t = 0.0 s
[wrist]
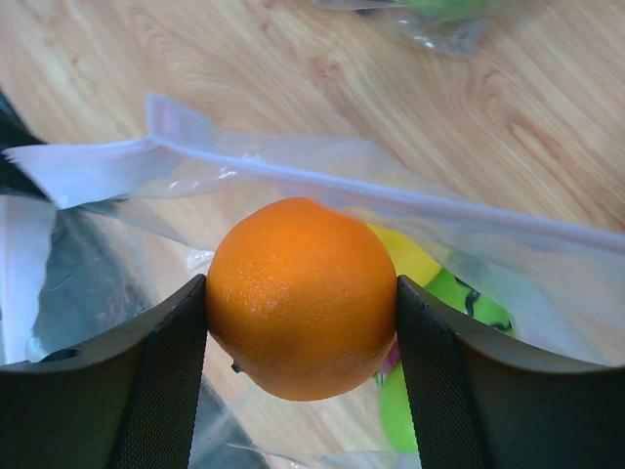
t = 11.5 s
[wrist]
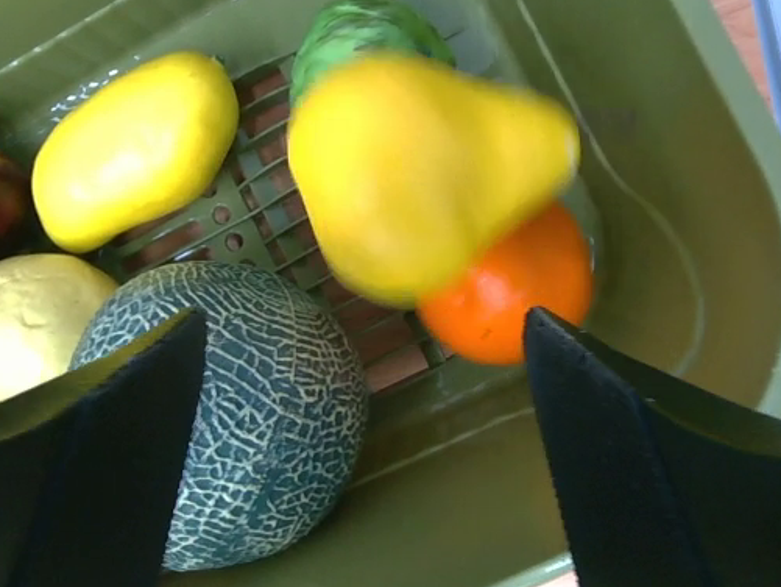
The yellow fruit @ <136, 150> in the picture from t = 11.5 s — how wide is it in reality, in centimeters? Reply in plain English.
Something like 7 cm.

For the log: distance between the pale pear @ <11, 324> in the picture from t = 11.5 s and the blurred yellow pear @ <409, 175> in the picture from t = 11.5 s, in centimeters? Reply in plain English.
It's about 19 cm.

